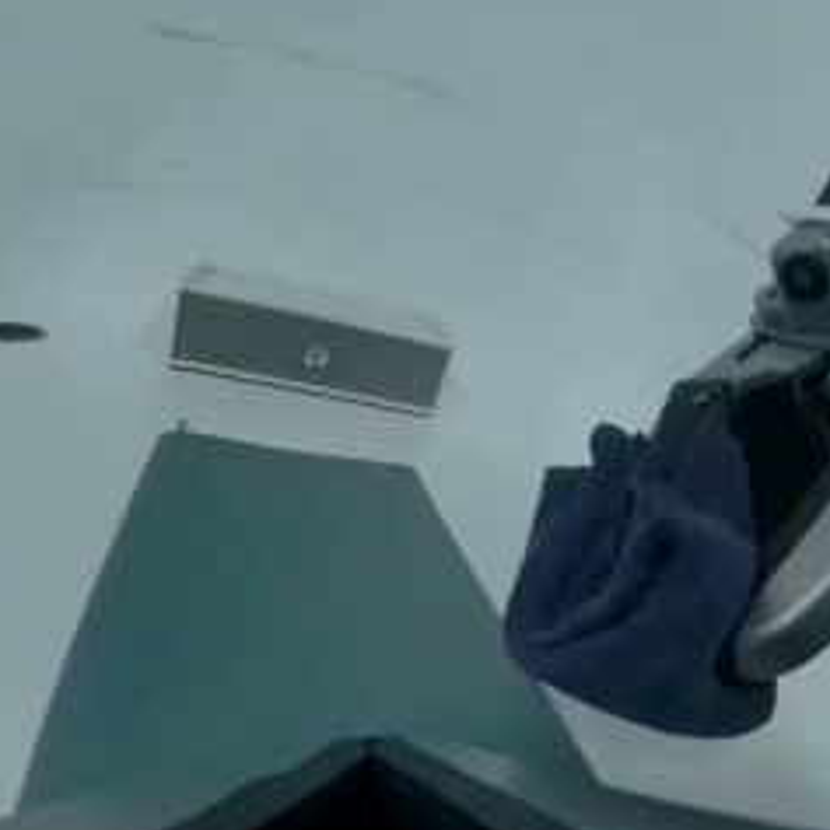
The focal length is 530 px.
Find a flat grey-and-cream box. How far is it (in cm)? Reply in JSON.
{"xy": [306, 344], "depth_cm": 44.4}
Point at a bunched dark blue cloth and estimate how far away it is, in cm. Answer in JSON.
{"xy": [642, 597], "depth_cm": 10.9}
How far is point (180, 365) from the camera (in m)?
0.435
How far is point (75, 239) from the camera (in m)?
0.500
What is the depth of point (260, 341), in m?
0.437
